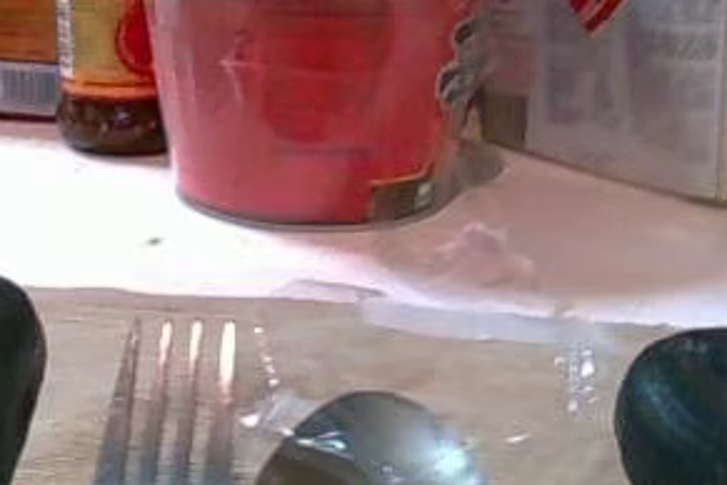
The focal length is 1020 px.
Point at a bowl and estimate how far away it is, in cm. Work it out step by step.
Pixel: (316, 86)
Edges: (159, 84), (474, 95)
Size in the image = √((474 − 159)² + (95 − 84)²) = 315 px
Actual size ≈ 10.9 cm
Depth = focal length × actual size ÷ size in the image = 1020 × 10.9 ÷ 315 = 35.3 cm
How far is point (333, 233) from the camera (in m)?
0.34
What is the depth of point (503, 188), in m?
0.40
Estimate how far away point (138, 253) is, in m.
0.33
